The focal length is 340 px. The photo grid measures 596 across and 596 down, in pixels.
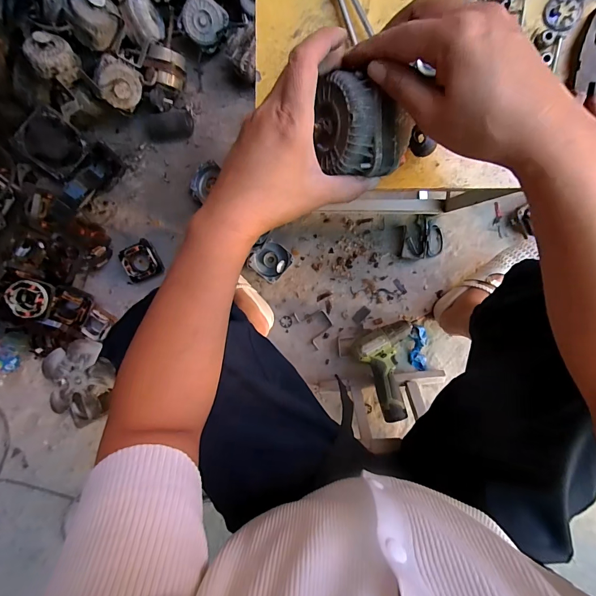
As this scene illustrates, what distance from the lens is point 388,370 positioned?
75.6 cm

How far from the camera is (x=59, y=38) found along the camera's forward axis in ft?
2.106

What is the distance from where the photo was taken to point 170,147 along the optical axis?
782mm

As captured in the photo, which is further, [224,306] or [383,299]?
[383,299]

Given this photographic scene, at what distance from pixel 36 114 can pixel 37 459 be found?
2.776ft

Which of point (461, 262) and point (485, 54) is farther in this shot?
point (461, 262)

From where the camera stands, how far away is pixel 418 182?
0.346m

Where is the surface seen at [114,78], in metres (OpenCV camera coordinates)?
(-0.351, -0.421, 0.653)

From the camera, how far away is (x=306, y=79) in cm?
22.7

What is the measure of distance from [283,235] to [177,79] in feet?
1.273

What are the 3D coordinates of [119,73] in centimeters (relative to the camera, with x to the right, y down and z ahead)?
(-34.3, -43.2, 65.5)

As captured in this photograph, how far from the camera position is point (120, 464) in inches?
9.85

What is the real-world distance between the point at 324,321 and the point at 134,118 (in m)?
0.622

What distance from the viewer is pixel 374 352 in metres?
0.755

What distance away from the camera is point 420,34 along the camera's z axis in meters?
0.208

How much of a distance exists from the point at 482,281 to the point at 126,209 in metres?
0.803

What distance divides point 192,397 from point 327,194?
203mm

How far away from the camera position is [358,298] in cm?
80.1

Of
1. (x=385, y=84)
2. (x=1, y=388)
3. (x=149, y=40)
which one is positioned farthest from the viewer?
(x=1, y=388)

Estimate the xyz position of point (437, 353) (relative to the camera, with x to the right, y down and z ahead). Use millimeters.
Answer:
(326, 130, 801)

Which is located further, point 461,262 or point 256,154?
point 461,262

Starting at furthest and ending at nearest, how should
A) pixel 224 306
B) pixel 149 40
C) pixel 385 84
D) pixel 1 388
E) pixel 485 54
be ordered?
pixel 1 388, pixel 149 40, pixel 224 306, pixel 385 84, pixel 485 54

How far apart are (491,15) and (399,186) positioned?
0.158 meters
